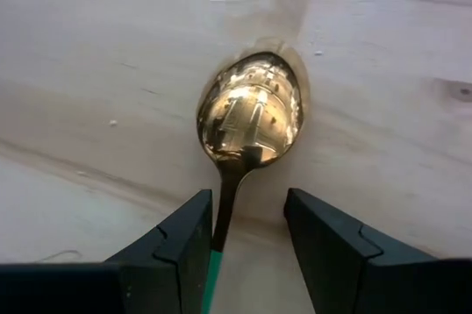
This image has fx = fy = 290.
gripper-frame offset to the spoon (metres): 0.001 to the left, 0.038 up, 0.011 forward
